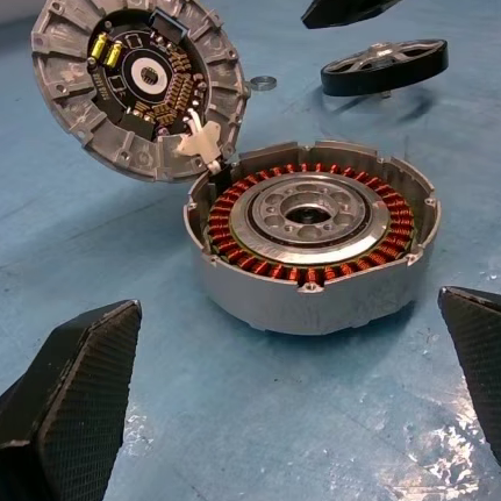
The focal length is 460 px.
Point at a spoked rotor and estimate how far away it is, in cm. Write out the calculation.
Position in the image: (385, 65)
Edges: (320, 79), (448, 54)
Span in the image = √((448 − 320)² + (79 − 54)²) = 130 px
Actual span ≈ 7.9 cm
Depth = focal length × actual span ÷ span in the image = 460 × 7.9 ÷ 130 = 28.0 cm
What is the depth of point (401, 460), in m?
0.13
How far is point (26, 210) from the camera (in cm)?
23.2
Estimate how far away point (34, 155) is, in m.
0.28
